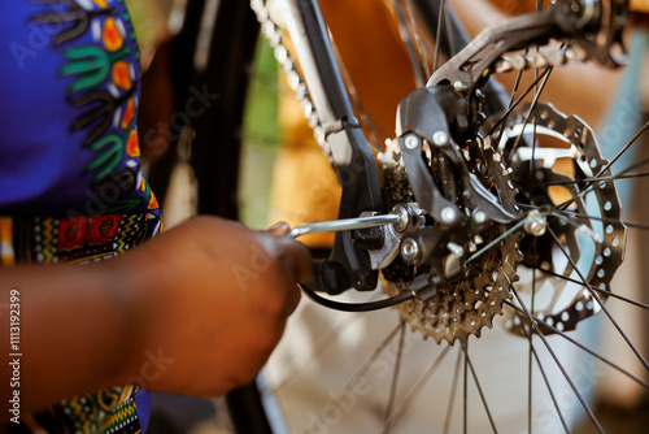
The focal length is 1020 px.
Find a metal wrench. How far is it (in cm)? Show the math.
Position in the image: (344, 225)
Endpoints: (288, 233), (403, 217)
Apparent span = sqrt((403 - 288)^2 + (233 - 217)^2) = 116 px
True span ≈ 7.0 cm
Depth = focal length * true span / apparent span = 1020 * 7.0 / 116 = 61.6 cm
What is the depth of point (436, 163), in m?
0.63
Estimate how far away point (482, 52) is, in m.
0.60
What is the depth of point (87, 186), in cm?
59.3
